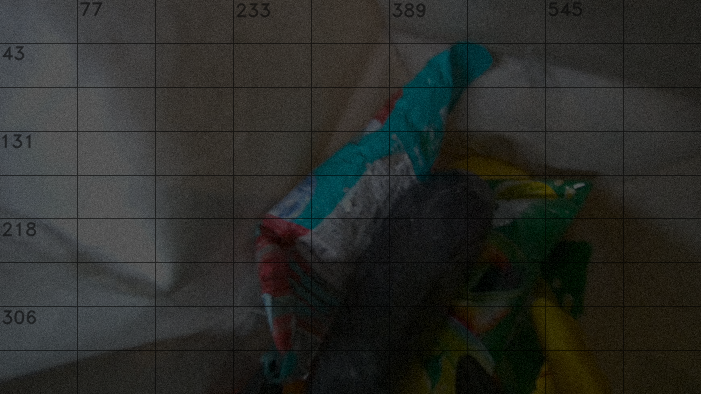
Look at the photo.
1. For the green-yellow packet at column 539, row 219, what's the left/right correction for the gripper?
6.7 cm right
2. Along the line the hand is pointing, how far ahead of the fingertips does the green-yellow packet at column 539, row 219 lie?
3.2 cm
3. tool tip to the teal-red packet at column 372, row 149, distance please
7.3 cm
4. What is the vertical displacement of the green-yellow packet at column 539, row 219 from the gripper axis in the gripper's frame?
3.8 cm up
